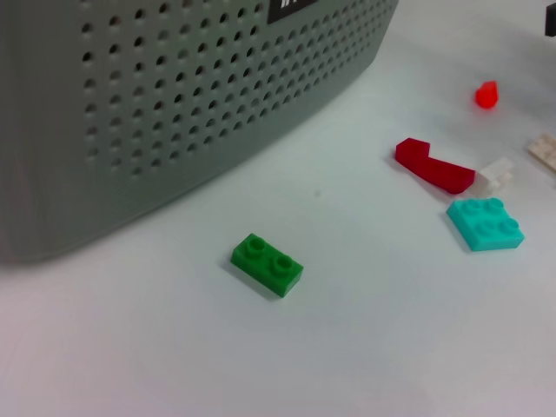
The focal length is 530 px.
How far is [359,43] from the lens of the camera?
1.117 feet

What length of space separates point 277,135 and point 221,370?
0.494 feet

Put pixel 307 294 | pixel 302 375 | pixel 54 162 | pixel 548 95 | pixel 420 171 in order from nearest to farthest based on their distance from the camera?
1. pixel 54 162
2. pixel 302 375
3. pixel 307 294
4. pixel 420 171
5. pixel 548 95

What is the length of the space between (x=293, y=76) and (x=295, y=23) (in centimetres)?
3.3

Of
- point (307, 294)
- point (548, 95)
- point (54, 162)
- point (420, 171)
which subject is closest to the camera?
point (54, 162)

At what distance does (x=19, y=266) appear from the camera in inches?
9.12

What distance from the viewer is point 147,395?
0.20m

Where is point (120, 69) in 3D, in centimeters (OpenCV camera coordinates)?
(-5.3, -5.0, 18.5)

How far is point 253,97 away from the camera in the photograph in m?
0.26

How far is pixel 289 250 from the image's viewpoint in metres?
0.27

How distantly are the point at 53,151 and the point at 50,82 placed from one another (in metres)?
0.03

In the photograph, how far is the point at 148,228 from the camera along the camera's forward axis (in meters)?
0.26

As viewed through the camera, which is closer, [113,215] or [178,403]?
[178,403]

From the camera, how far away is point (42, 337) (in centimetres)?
21.2

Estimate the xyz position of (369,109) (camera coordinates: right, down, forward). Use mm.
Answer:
(70, -73, 379)

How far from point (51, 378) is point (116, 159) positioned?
8.7 cm

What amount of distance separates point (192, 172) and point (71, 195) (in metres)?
0.07

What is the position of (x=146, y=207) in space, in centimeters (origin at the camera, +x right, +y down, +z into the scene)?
(-6.0, -0.2, 25.2)

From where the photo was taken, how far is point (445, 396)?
23.0 centimetres

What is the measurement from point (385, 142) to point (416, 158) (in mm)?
29

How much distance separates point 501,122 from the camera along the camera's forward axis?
40.3 cm

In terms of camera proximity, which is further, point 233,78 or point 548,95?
point 548,95

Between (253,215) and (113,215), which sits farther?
(253,215)
